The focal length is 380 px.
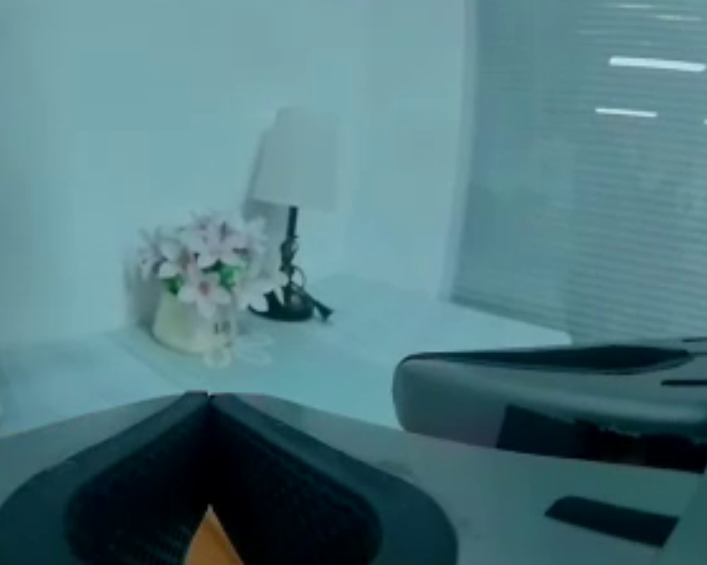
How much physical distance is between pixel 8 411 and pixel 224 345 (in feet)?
0.986

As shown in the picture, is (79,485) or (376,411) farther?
(376,411)

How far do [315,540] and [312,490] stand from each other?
12 mm

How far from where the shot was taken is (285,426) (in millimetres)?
95

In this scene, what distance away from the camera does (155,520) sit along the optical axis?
7.9 centimetres

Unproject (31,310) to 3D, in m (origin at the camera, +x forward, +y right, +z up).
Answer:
(0.360, -0.380, -0.052)

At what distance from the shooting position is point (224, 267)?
0.445 metres

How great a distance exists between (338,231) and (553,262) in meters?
0.531

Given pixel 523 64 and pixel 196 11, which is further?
pixel 523 64

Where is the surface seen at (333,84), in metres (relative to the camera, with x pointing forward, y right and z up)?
(0.850, -0.024, 0.461)

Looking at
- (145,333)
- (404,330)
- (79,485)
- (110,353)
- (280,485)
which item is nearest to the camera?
(79,485)

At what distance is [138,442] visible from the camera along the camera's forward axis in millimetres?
76

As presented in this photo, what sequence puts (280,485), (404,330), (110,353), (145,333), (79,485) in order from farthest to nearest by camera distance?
1. (404,330)
2. (145,333)
3. (110,353)
4. (280,485)
5. (79,485)

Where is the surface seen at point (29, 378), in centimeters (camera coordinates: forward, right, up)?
(31.6, -33.2, -12.4)

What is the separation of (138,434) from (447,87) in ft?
3.473

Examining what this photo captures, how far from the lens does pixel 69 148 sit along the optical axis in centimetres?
34.7

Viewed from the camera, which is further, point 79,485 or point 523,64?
point 523,64

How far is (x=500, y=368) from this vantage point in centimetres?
14.4

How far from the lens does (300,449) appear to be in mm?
84

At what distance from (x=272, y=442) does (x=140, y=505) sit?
0.033m

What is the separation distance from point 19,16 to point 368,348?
67.9 centimetres

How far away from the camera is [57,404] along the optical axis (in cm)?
30.2

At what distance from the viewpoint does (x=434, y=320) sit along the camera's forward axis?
870mm
